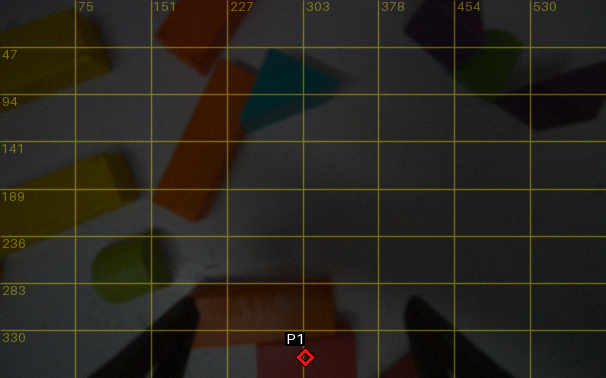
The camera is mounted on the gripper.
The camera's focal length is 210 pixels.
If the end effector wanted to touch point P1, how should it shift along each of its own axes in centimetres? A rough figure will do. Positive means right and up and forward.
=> [0, -6, 1]
